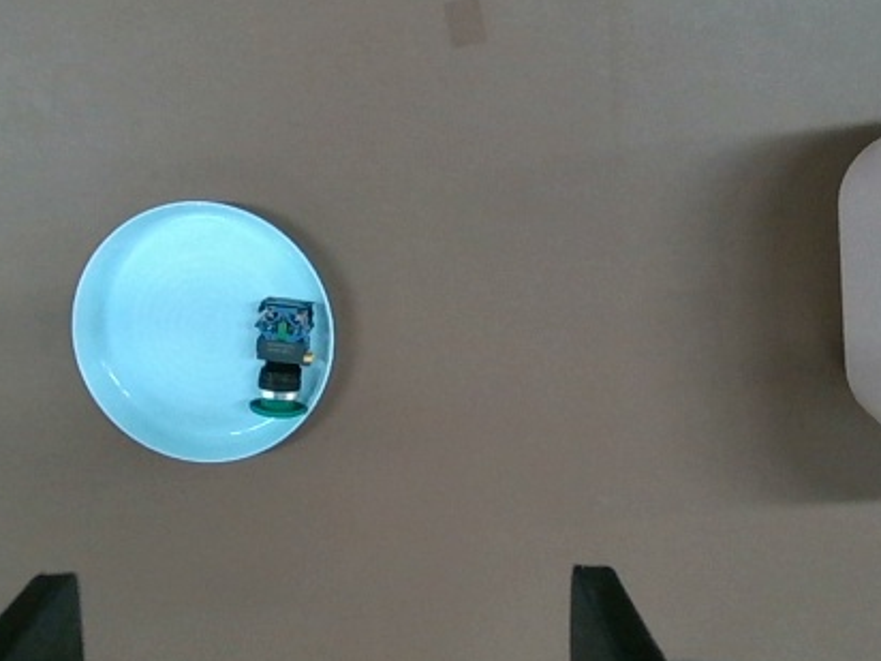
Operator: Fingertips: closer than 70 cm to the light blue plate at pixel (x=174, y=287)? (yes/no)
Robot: yes
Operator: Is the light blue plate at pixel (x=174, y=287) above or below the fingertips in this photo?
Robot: above
